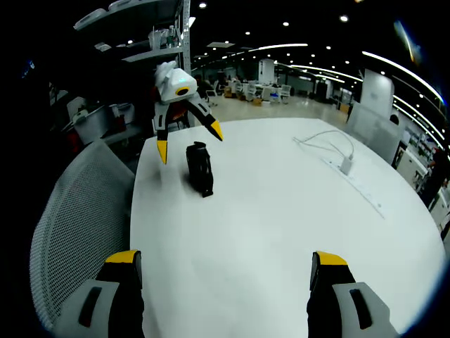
The tape measure is approximately 5 cm in width.
The scene depth at the tape measure is 30 cm.
